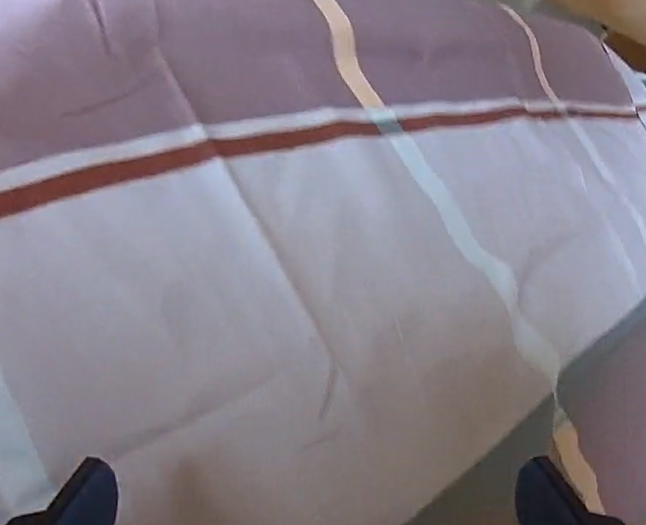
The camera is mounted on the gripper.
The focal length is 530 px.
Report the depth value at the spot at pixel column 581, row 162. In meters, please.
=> 0.345
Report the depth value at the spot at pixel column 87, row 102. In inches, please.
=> 6.9
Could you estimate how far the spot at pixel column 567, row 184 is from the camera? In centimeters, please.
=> 31.6
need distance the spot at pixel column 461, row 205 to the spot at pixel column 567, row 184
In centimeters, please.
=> 11.6
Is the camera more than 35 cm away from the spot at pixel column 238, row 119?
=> No
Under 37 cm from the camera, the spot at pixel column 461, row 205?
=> Yes
